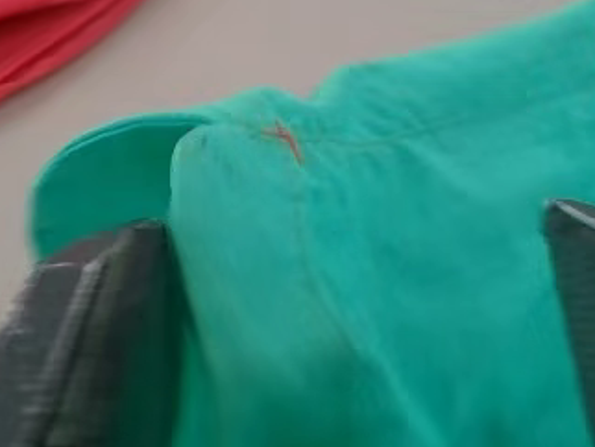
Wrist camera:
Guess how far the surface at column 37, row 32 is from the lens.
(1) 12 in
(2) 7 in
(1) 12 in
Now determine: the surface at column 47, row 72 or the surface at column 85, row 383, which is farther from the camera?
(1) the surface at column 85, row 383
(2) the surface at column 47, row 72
(2) the surface at column 47, row 72
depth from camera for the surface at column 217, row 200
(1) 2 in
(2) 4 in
(2) 4 in
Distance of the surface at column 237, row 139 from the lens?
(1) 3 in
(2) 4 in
(2) 4 in
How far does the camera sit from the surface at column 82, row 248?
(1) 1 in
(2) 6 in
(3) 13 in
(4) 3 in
(4) 3 in
